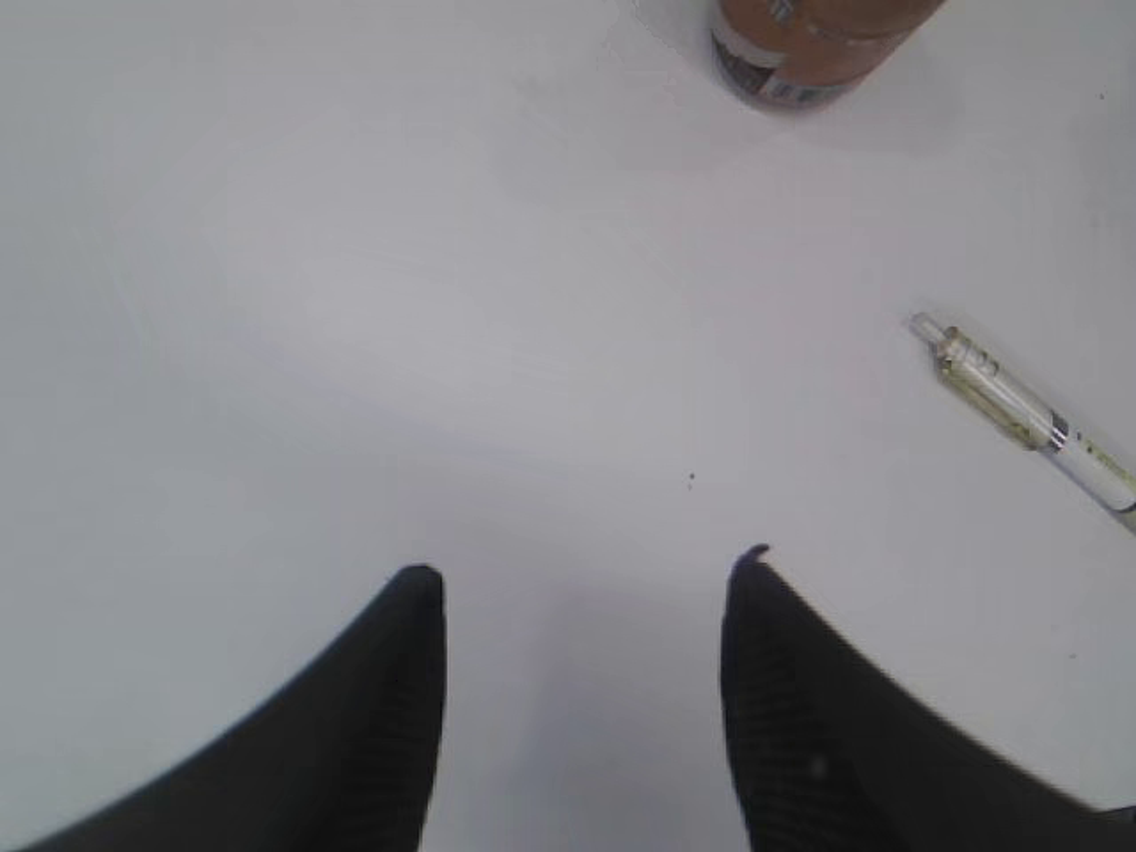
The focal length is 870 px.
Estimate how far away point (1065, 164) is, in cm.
30.0
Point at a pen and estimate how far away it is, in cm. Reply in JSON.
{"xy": [971, 373], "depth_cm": 28.6}
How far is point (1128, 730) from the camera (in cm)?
29.5
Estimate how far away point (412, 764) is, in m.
0.099
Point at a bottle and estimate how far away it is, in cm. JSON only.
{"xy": [790, 52], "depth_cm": 25.0}
